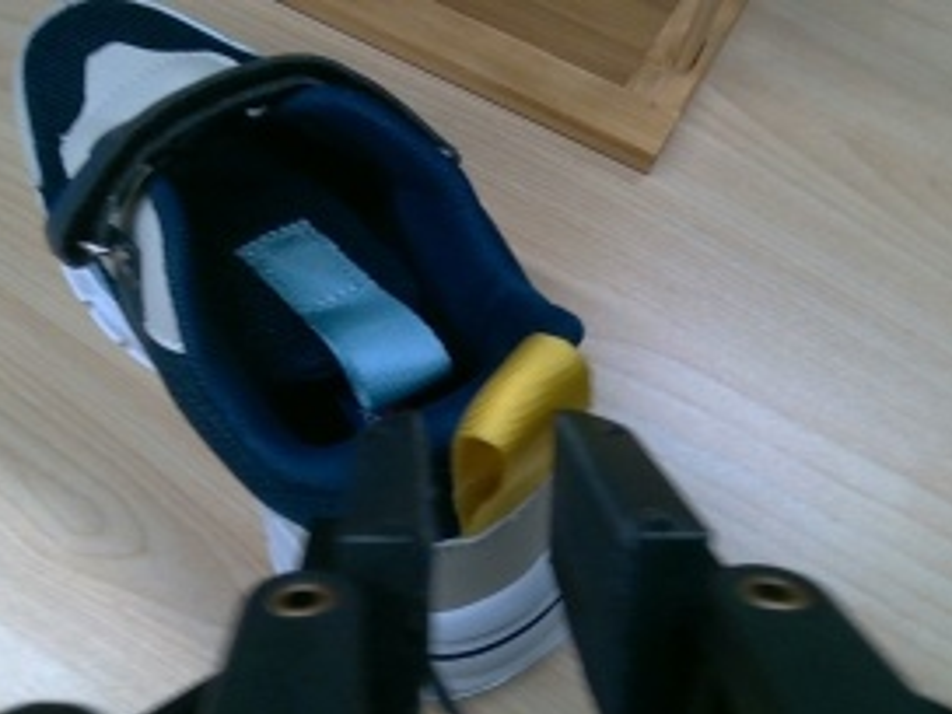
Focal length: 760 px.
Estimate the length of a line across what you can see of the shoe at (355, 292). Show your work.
Real size ≈ 7.2 cm
Edges: (187, 416), (478, 203)
Size in the image = √((478 - 187)² + (416 - 203)²) = 361 px
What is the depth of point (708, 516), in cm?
21.4
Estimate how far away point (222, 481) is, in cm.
21.6
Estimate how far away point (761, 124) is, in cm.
25.8
